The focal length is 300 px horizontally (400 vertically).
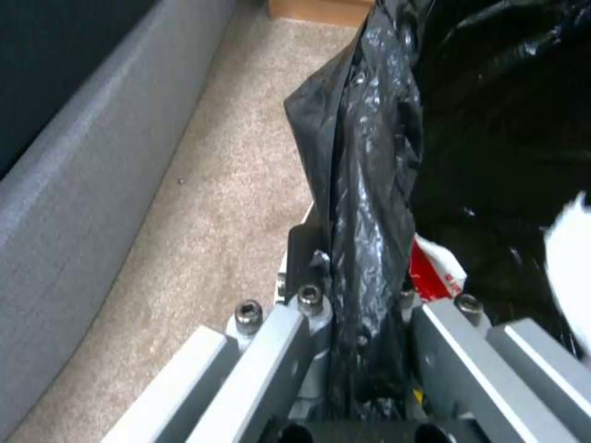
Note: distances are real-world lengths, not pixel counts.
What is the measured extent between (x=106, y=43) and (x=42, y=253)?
0.753 ft

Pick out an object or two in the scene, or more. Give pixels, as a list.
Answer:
- red packet [434,277]

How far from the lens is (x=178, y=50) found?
560 millimetres

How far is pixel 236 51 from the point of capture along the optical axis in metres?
0.743

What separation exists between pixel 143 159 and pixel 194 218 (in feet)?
0.368

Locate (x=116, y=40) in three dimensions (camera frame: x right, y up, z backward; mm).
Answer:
(-261, 202, -433)

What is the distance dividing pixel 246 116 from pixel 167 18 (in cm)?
19.2

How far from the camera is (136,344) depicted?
444mm

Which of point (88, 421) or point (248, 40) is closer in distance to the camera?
point (88, 421)

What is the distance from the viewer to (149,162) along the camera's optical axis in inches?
20.75

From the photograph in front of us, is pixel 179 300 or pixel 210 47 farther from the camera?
pixel 210 47

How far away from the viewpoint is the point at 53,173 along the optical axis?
357mm

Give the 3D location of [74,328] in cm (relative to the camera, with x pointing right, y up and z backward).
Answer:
(-32.1, -11.3, -43.2)

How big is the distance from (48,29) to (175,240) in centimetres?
26.8

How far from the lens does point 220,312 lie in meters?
0.457

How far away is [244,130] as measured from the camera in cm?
61.5

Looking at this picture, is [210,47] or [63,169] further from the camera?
[210,47]

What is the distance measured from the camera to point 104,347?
17.55 inches
